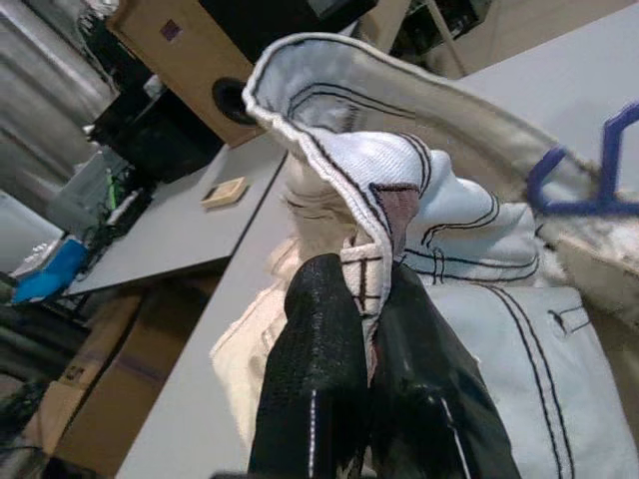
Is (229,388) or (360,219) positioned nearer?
(360,219)

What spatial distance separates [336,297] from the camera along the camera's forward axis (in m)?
0.068

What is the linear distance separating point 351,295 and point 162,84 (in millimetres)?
992

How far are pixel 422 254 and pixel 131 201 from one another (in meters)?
1.100

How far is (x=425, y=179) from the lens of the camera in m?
0.100

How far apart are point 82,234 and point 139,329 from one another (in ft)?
1.174

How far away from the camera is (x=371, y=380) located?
0.066m

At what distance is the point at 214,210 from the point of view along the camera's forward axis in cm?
77.5

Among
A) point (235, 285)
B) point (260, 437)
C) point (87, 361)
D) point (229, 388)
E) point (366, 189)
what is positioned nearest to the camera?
point (260, 437)

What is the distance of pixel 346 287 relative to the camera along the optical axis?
72mm

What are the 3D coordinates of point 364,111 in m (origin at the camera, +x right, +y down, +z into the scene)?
(0.014, -0.042, 0.133)

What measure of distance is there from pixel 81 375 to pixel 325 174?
4.213 feet

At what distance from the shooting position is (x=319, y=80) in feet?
0.394

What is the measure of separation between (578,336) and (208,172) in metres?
0.898

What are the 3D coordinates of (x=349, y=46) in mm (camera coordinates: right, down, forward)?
(8, -57, 119)

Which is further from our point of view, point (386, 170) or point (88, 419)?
point (88, 419)

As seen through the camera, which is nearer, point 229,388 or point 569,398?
point 569,398

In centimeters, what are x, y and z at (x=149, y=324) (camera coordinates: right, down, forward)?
(-46.5, 22.8, 109.1)

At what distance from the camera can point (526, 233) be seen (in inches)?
5.81

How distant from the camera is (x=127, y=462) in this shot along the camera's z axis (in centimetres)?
43.8

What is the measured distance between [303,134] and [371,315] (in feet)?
0.134

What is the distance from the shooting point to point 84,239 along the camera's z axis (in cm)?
115.8

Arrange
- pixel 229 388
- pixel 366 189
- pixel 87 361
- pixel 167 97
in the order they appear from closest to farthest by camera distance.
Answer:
1. pixel 366 189
2. pixel 229 388
3. pixel 167 97
4. pixel 87 361
